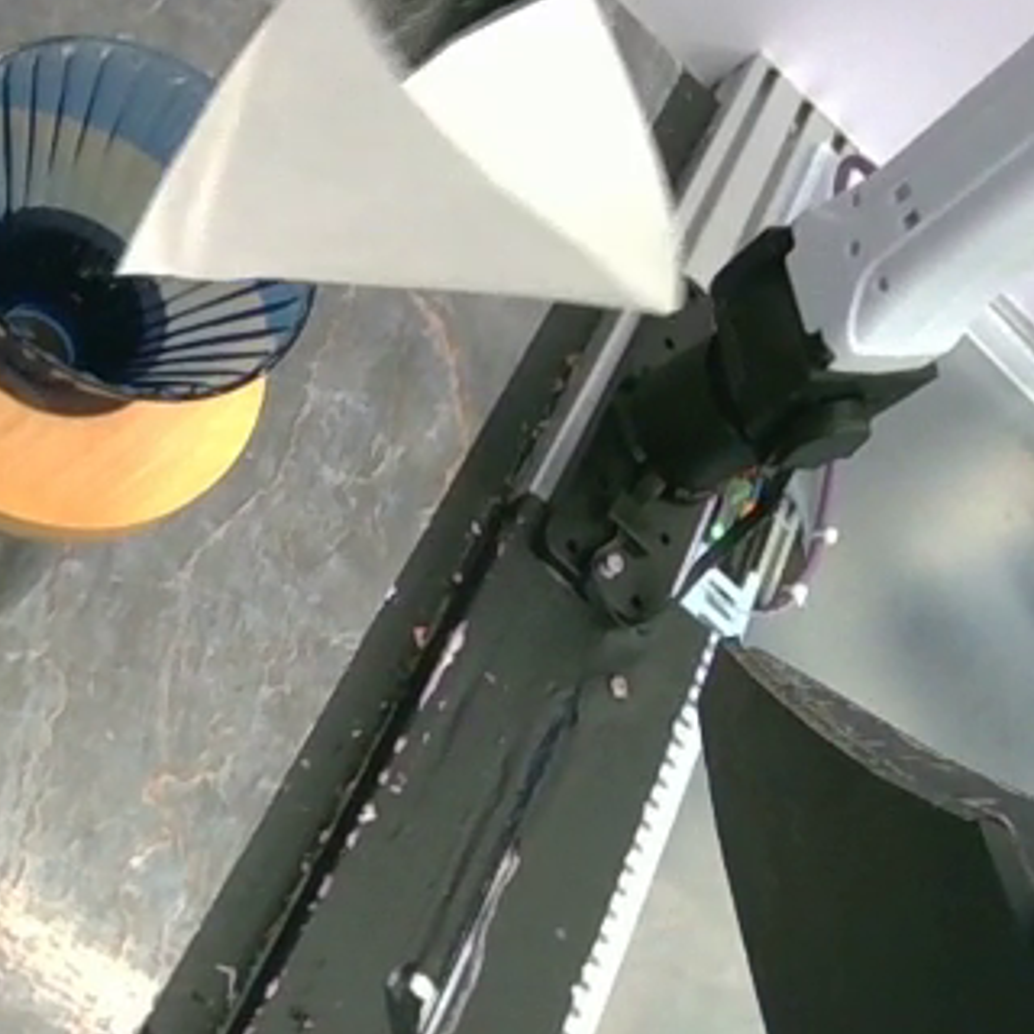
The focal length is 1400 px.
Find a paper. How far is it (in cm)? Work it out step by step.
Pixel: (453, 182)
Opposite edges: (253, 36), (676, 253)
Size in the image = sqrt((676 - 253)^2 + (253 - 36)^2) = 475 px
True size: about 8.3 cm
Distance from the camera = focal length * true size / size in the image = 1400 * 8.3 / 475 = 24.5 cm
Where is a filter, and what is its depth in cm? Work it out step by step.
Pixel: (63, 121)
Opposite edges: (8, 51), (175, 397)
Size in the image = sqrt((175 - 8)^2 + (397 - 51)^2) = 384 px
True size: about 9.4 cm
Distance from the camera = focal length * true size / size in the image = 1400 * 9.4 / 384 = 34.3 cm
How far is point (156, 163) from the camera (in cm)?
36.3
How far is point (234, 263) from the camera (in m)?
0.272
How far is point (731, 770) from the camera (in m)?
0.137
